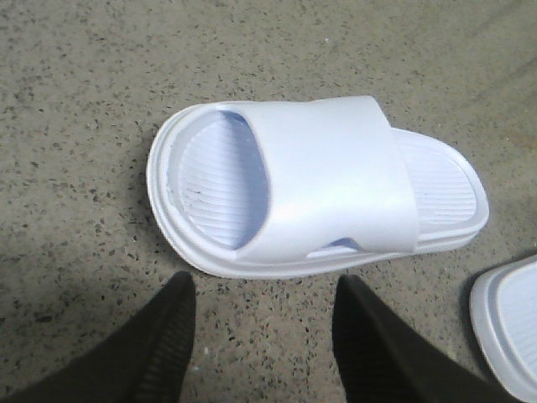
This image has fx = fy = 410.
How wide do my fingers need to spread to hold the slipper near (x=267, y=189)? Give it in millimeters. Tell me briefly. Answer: The real-world width of the slipper near (x=267, y=189) is close to 91mm.
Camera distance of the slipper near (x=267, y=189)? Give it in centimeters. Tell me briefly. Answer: The camera sees the slipper near (x=267, y=189) at a depth of 19.0cm.
